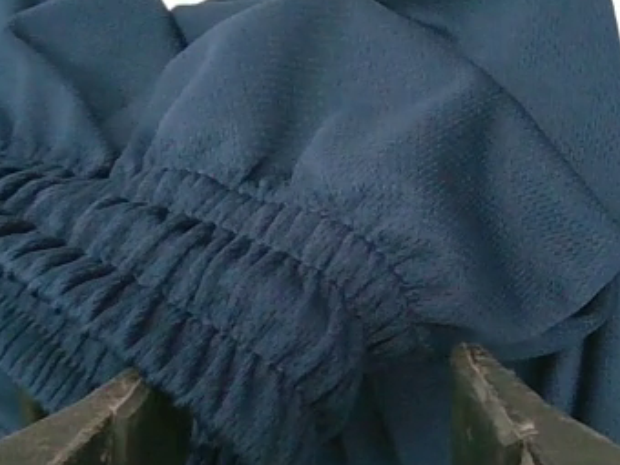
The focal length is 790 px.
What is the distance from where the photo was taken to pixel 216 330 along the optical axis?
0.429 feet

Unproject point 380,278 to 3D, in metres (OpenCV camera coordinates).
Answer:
(0.013, 0.008, 0.140)

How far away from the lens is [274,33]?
0.533 ft

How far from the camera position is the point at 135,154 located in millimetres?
161

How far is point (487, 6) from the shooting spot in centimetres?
17.0

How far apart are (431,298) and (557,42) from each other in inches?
2.55

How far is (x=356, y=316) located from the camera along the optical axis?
0.139 m

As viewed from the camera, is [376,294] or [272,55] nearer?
[376,294]

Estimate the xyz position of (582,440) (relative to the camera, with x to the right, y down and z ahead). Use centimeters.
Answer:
(3.2, 2.4, 8.9)

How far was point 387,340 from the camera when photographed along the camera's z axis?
14.5cm

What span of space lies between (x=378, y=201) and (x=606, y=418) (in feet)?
0.355

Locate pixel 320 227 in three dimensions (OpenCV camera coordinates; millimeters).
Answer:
(2, -1, 140)

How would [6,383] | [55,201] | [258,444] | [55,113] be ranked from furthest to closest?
[6,383] → [55,113] → [55,201] → [258,444]

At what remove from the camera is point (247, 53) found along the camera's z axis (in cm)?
16.0

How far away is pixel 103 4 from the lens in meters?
0.199

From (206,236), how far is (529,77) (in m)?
0.076

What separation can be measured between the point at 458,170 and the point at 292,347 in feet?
0.163

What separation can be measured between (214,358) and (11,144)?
0.253ft

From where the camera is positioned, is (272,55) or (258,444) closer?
(258,444)

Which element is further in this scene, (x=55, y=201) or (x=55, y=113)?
(x=55, y=113)

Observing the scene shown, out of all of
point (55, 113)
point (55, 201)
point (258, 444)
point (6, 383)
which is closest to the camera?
point (258, 444)

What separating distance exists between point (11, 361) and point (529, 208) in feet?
0.395

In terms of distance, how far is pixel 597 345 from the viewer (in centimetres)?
20.9
